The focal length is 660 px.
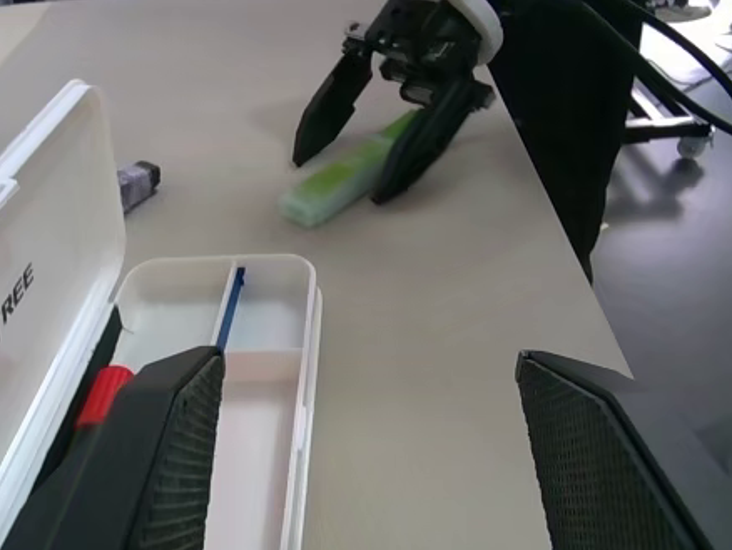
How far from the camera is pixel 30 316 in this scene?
195 mm

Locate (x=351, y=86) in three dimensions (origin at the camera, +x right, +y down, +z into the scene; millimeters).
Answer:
(-9, -104, 373)

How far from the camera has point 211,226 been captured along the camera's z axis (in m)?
0.323

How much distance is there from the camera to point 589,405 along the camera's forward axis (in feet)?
0.258

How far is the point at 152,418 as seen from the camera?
0.230 feet

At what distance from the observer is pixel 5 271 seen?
6.94 inches

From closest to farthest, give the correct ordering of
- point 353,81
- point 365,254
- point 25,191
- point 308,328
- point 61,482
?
point 61,482, point 25,191, point 308,328, point 365,254, point 353,81

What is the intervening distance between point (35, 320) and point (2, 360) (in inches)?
0.88

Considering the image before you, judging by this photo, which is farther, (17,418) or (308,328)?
(308,328)

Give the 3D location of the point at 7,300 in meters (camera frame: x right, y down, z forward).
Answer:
(-0.101, 0.007, 0.178)

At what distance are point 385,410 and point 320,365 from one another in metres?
0.033

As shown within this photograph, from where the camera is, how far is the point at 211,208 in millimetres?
335

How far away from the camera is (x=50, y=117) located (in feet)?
0.631

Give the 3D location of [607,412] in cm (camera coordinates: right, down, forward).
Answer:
(2.7, 1.6, 7.5)

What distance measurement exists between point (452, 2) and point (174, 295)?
19.7 cm

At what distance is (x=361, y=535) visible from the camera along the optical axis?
190 mm

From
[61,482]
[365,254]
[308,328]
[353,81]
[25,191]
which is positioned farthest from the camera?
[353,81]

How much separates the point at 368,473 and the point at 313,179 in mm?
168

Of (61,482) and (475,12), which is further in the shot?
(475,12)

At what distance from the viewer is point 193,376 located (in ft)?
0.275

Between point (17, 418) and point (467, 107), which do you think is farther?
point (467, 107)

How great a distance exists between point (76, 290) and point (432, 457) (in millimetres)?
137

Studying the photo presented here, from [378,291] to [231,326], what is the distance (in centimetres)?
6.3
